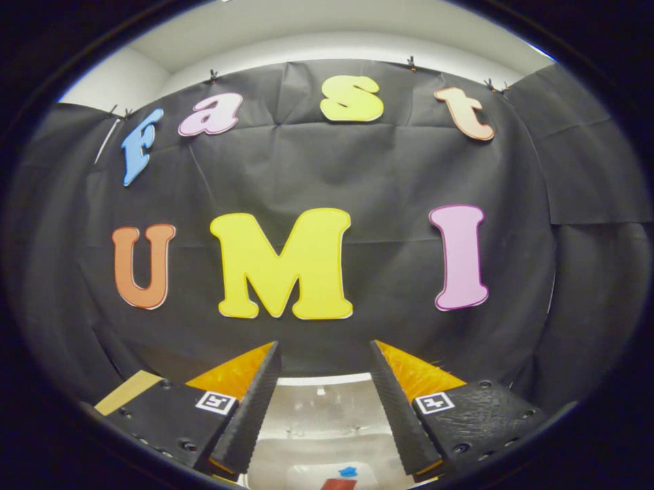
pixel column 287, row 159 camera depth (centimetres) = 52.7
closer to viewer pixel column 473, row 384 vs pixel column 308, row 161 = pixel column 473, row 384
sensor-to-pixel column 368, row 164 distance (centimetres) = 53.0
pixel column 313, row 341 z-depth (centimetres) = 50.7
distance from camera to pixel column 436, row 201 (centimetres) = 50.7
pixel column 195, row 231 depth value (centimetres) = 50.4
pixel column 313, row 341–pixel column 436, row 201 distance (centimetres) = 52.3
